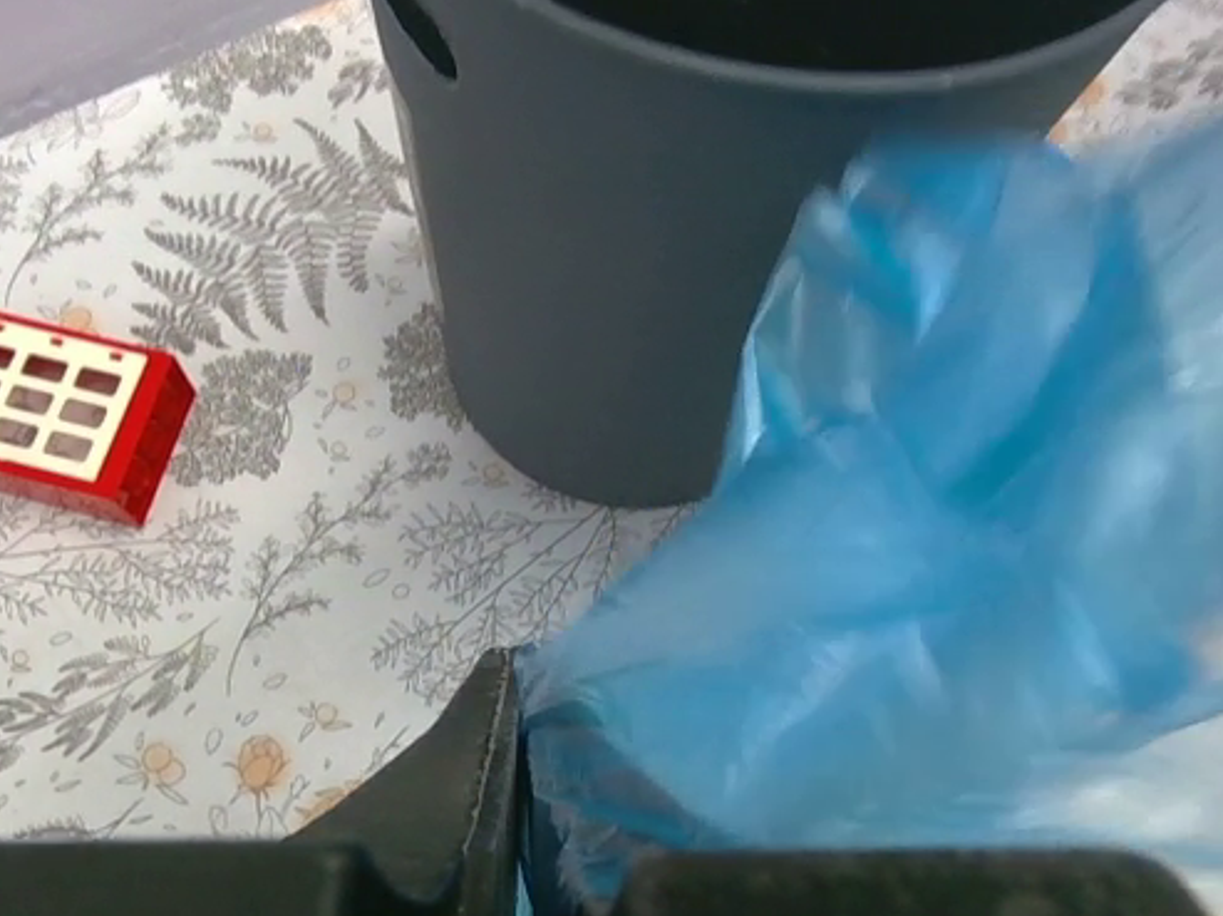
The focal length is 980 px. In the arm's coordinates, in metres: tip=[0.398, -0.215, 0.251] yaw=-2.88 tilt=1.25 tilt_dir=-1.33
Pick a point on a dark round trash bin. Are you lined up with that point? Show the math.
Dark round trash bin: pixel (621, 127)
Going straight down, the gripper lands at: (495, 831)
Gap right in the picture ≈ 0.016 m
Gap up in the picture ≈ 0.106 m
Picture right, in the arm's axes = (cos(yaw), sin(yaw)) = (cos(-2.88), sin(-2.88)) = (-0.966, -0.259)
Picture up, in the arm's axes = (-sin(yaw), cos(yaw)) = (0.259, -0.966)
Move = gap right × picture right + gap up × picture up = 0.016 × (-0.966, -0.259) + 0.106 × (0.259, -0.966) = (0.012, -0.107) m
Target = tip + move = (0.398, -0.215) + (0.012, -0.107) = (0.410, -0.322) m
Length of the move = √(0.012² + (-0.107)²) = 0.108 m
Lined up (within 0.02 m)? 0.108 ≥ 0.02, so no
